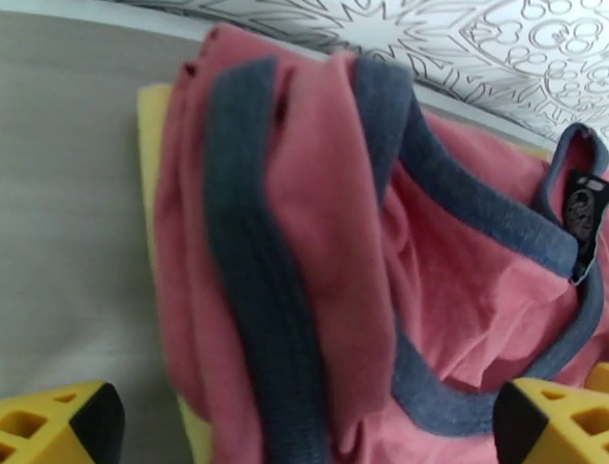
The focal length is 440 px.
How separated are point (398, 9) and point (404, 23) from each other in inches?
0.44

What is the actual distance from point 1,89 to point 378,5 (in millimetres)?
148

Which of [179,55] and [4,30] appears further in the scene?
[179,55]

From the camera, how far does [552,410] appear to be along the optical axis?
7.3 centimetres

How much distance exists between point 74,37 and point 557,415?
16.8 cm

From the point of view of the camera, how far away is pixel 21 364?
3.89 inches

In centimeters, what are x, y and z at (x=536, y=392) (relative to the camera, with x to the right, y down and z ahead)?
(5.2, 3.6, 8.2)

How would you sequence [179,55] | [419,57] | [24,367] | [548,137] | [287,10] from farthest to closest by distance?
[548,137] > [419,57] > [287,10] > [179,55] > [24,367]

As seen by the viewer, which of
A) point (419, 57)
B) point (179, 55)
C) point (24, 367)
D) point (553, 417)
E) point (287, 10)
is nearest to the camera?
point (553, 417)

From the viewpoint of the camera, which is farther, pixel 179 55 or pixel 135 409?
pixel 179 55

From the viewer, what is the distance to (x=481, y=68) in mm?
217

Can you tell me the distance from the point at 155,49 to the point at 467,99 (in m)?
0.199

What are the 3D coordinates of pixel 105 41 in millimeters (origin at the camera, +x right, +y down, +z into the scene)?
(-66, -62, 122)

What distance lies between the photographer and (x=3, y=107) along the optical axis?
10.2 centimetres

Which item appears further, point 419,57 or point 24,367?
point 419,57

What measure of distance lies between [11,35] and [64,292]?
84 millimetres

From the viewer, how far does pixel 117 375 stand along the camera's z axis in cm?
11.6

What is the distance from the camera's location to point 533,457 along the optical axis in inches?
2.89

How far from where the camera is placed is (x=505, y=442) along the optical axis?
0.087 m

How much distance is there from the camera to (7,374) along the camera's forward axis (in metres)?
0.096

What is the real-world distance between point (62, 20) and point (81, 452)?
0.127 metres

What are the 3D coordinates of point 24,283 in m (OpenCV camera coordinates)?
(-0.079, 0.016, 0.103)

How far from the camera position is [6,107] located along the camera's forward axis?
10.2 centimetres
